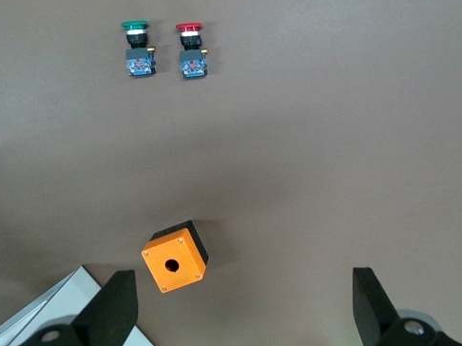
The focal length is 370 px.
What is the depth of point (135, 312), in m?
0.154
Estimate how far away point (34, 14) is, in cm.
55.2
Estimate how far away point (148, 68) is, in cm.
54.4
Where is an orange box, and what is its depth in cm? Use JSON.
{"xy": [175, 256], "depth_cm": 57.0}
